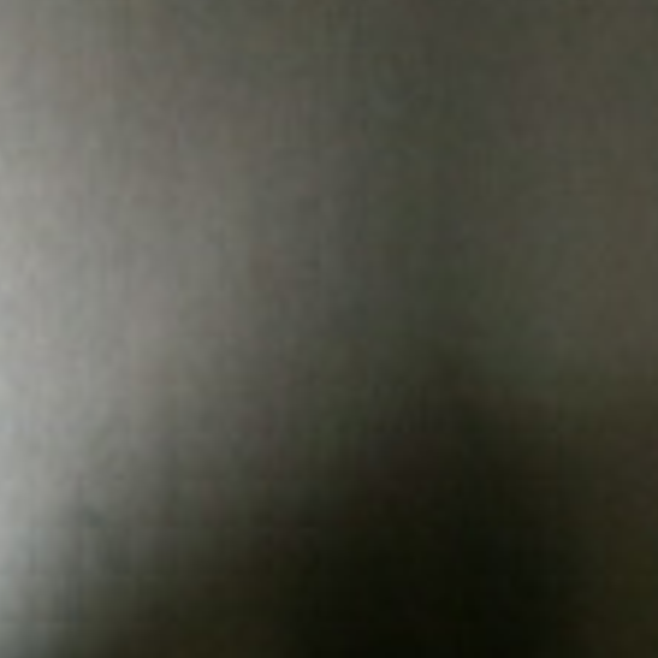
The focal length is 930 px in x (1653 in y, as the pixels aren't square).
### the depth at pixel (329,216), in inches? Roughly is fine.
3 inches

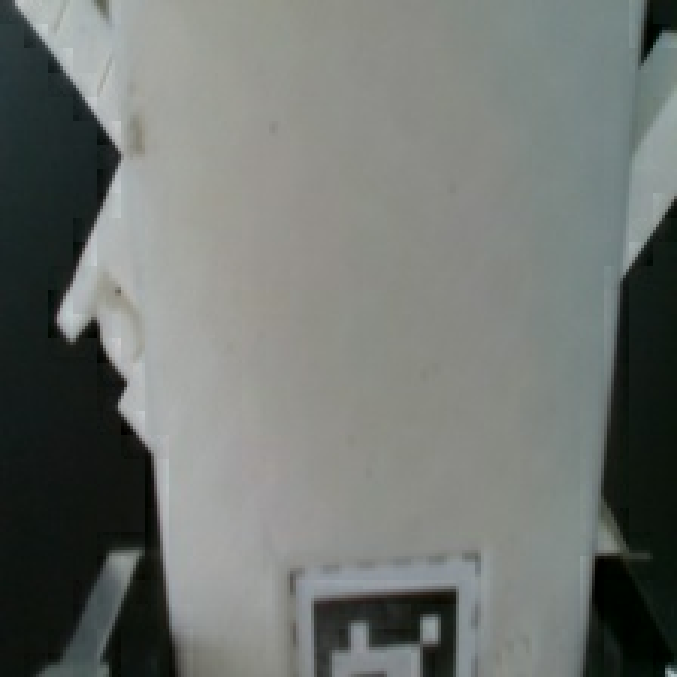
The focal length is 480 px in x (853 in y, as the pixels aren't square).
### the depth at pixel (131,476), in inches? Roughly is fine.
10 inches

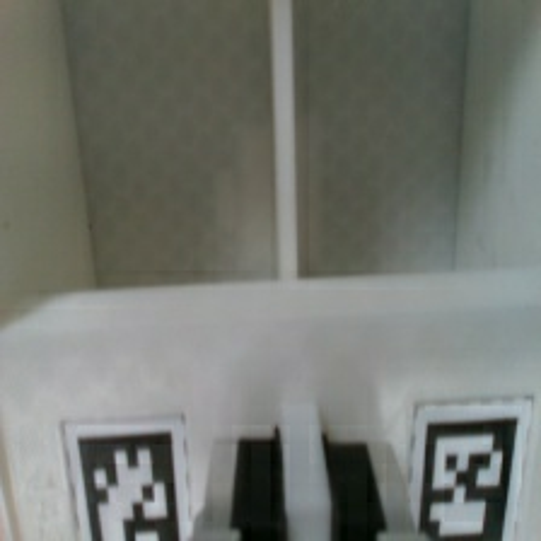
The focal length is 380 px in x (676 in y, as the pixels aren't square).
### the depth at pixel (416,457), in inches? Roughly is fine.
3 inches

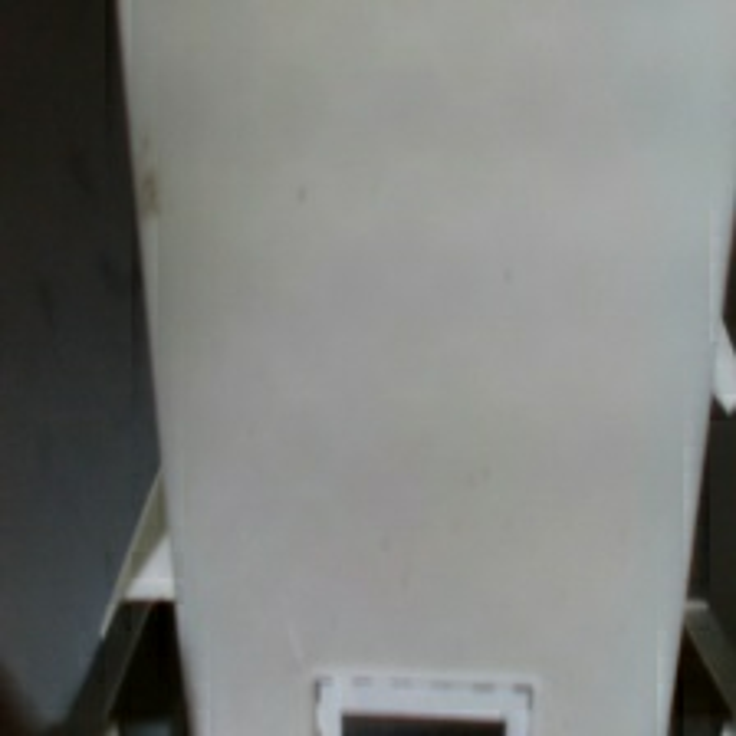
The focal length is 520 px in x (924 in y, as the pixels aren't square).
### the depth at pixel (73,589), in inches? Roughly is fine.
11 inches

